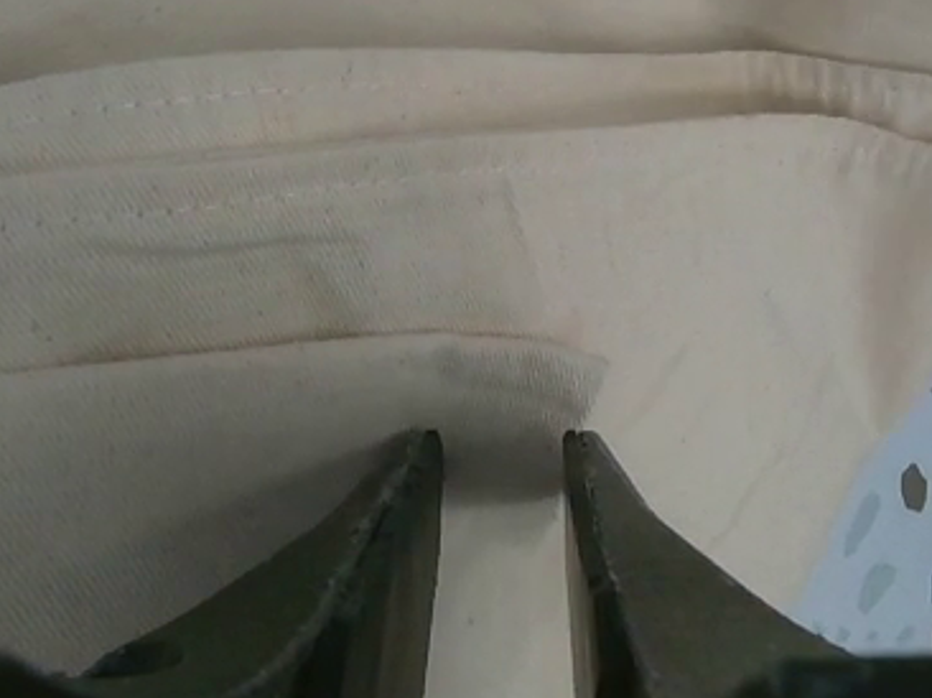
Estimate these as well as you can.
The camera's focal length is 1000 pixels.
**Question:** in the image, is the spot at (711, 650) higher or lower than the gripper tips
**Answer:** In the image, the spot at (711, 650) appears lower than the gripper tips.

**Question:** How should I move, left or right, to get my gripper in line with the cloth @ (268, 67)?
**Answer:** My answer: left.

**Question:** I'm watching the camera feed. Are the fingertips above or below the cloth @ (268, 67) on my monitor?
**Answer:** In the shot, the fingertips are below the cloth @ (268, 67).

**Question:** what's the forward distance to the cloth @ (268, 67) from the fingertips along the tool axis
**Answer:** Roughly 31 mm ahead of the tips.

